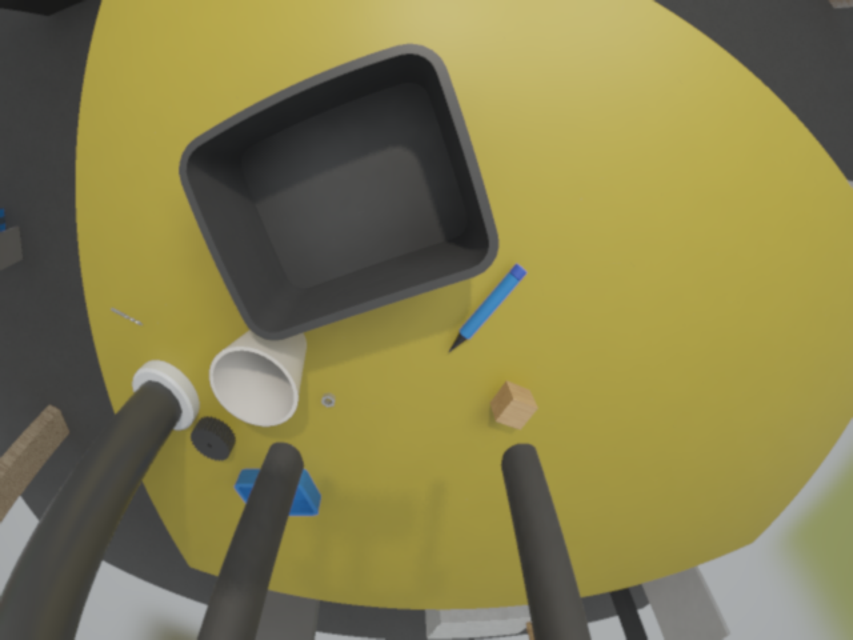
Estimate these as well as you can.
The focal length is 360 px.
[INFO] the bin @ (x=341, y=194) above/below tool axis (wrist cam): up 0.074 metres
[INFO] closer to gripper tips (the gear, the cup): the cup
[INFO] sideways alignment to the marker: right 0.066 metres
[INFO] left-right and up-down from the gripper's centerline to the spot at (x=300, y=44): left 0.089 metres, then up 0.205 metres
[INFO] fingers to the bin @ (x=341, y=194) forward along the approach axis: 0.198 metres
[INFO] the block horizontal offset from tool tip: right 0.095 metres
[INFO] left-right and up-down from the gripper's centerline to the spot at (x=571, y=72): right 0.131 metres, then up 0.185 metres
